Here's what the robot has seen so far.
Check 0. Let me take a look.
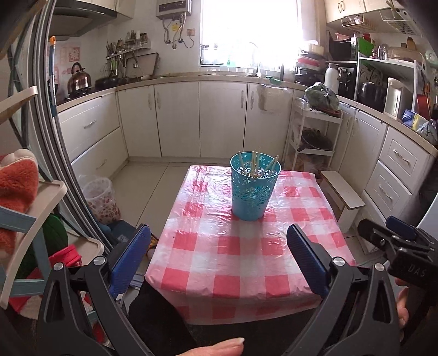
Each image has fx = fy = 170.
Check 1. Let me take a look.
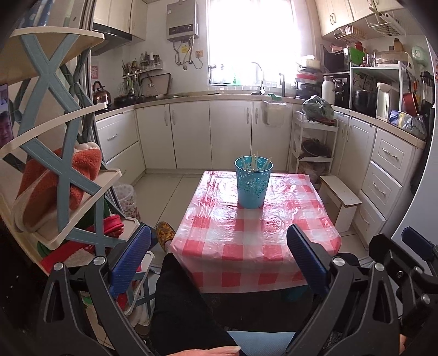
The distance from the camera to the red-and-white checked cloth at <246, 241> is 0.464 m.
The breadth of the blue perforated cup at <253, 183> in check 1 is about 0.109 m.
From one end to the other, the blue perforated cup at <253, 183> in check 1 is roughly 0.192 m.
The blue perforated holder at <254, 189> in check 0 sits 0.388 m from the camera.
